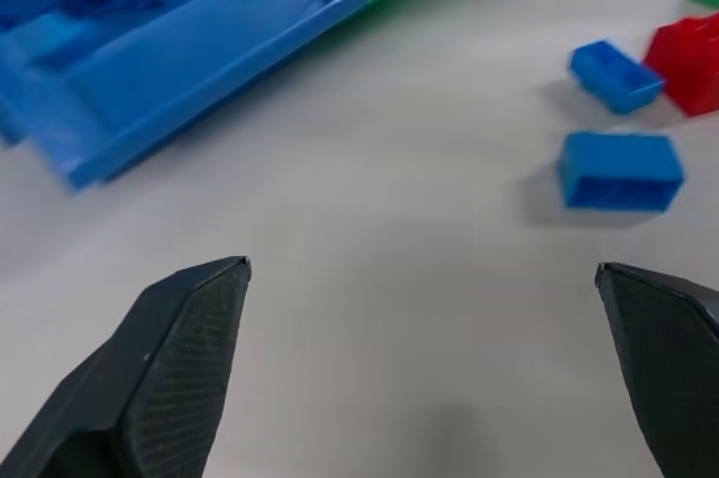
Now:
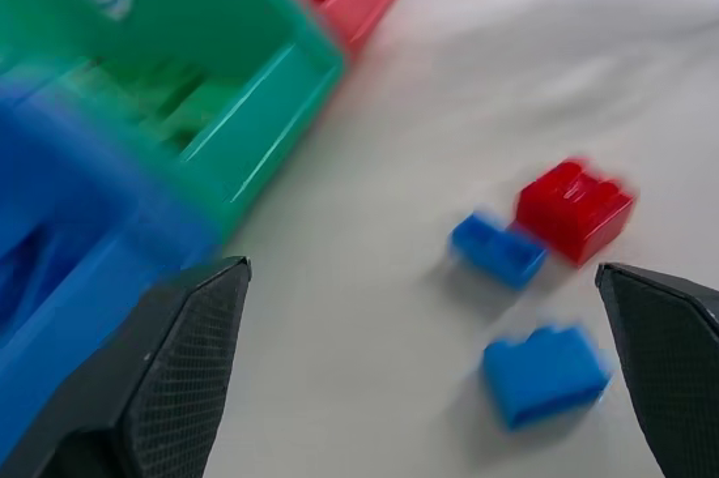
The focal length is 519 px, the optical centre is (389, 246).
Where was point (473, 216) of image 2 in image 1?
[604, 41]
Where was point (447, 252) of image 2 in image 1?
[563, 75]
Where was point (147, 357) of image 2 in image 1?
on the gripper
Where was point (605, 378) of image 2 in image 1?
[682, 178]
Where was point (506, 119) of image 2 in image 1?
out of view
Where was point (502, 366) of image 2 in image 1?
[581, 147]
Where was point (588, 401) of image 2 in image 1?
[655, 206]
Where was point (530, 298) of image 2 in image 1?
[631, 126]
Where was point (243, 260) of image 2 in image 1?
on the gripper
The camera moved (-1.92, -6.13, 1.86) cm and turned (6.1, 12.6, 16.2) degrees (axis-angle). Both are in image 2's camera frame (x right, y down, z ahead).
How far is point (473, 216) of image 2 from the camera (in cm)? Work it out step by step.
Same point in image 1: (604, 41)
Lens distortion: small
Corrected for the turn = (604, 41) rotated by (-6.1, -12.6, -16.2) degrees = (424, 79)
Shift in y = 79 - 216 = -137 px
Pixels from centre = 79 - 246 = -167 px
Depth = (focal length * move down - pixels from centre * move ahead) / shift = (519 * (-6.13) - (-167) * 1.86) / (-137) = (-3181.47 - (-310.62)) / (-137) = -2870.85 / (-137) = 21.0 cm
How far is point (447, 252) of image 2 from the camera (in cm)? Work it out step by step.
Same point in image 1: (563, 75)
Lens distortion: small
Corrected for the turn = (563, 75) rotated by (-6.1, -12.6, -16.2) degrees = (398, 116)
Shift in y = 116 - 252 = -136 px
Pixels from centre = 116 - 246 = -130 px
Depth = (focal length * move down - pixels from centre * move ahead) / shift = (519 * (-6.13) - (-130) * 1.86) / (-136) = (-3181.47 - (-241.8)) / (-136) = -2939.67 / (-136) = 21.6 cm
